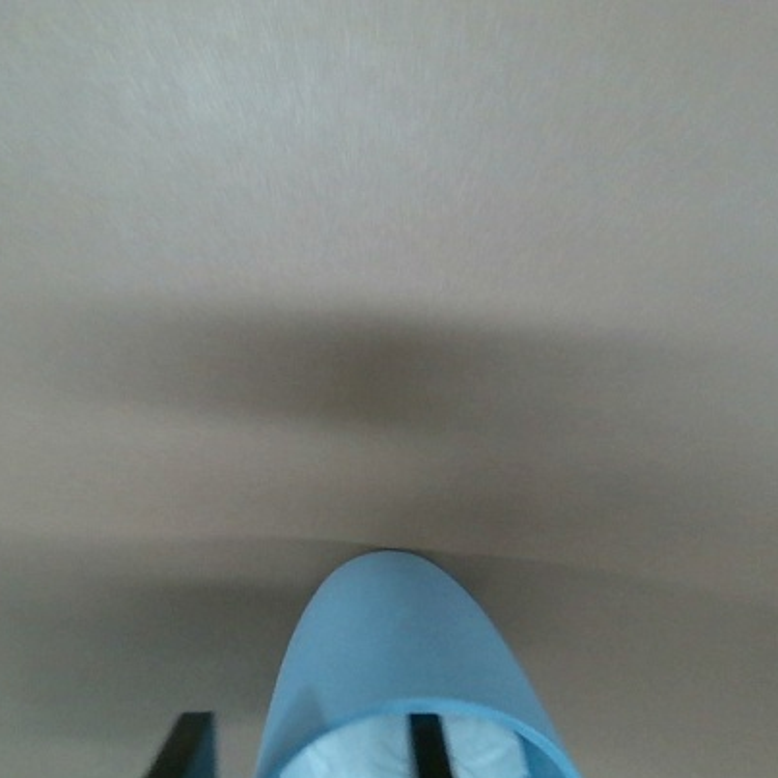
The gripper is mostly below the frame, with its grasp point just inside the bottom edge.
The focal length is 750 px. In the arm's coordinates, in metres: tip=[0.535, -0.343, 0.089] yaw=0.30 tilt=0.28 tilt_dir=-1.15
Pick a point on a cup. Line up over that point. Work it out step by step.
Cup: at (389, 647)
Where the gripper would land: (310, 682)
Error right in the image: about 0.020 m
Error up in the image: about 0.011 m
Image right, in the arm's axes = (cos(yaw), sin(yaw)) = (cos(0.30), sin(0.30)) = (0.955, 0.296)
Image up, in the arm's axes = (-sin(yaw), cos(yaw)) = (-0.296, 0.955)
Move = error right * image right + error up * image up = 0.020 * (0.955, 0.296) + 0.011 * (-0.296, 0.955) = (0.016, 0.016) m
Goal = tip + move = (0.535, -0.343) + (0.016, 0.016) = (0.551, -0.327) m
Length of the move = sqrt(0.016^2 + 0.016^2) = 0.023 m
Already lined up (within 0.02 m)? 0.023 >= 0.02, so no
